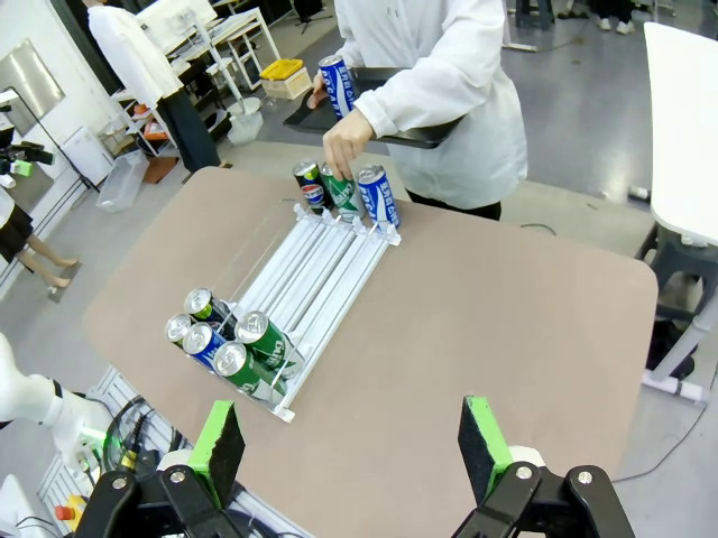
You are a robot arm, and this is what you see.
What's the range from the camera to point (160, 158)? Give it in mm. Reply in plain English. Looking through the camera, point (160, 158) is about 3197mm away.
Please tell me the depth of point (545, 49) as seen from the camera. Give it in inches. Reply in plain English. The estimated depth of point (545, 49) from the camera is 106.1in.
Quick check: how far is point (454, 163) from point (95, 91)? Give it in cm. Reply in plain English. A string stretched from point (454, 163) to point (95, 91) would measure 436.4cm.
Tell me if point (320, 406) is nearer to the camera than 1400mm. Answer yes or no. yes
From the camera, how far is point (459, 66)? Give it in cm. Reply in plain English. Point (459, 66) has a depth from the camera of 57.6cm.
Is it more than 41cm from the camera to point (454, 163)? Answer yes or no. yes
